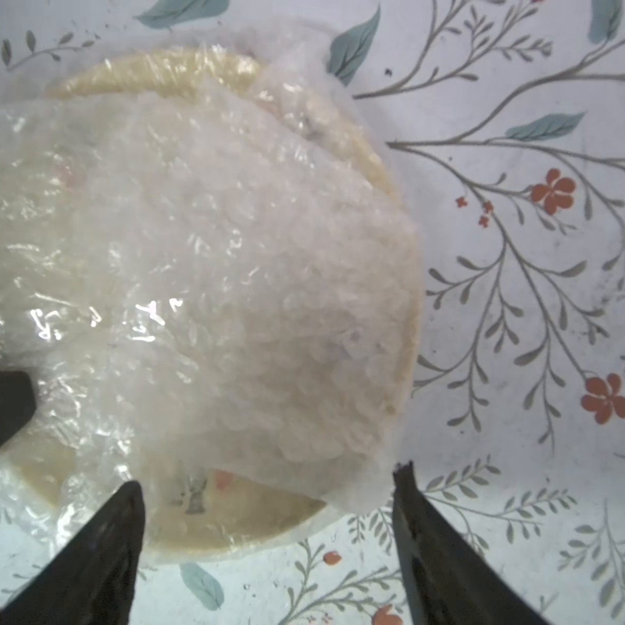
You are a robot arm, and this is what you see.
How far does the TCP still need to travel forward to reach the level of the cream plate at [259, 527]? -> 0.6 in
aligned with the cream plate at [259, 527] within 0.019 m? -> no
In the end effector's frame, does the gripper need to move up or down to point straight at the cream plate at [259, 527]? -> down
